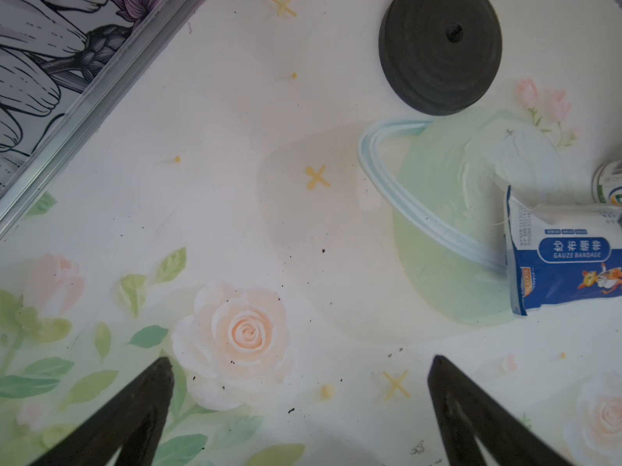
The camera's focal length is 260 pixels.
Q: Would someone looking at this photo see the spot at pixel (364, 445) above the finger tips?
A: No.
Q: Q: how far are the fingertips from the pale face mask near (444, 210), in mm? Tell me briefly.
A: That's about 209 mm.
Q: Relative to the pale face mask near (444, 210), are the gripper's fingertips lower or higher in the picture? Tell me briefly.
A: In the picture, the gripper's fingertips appear lower than the pale face mask near (444, 210).
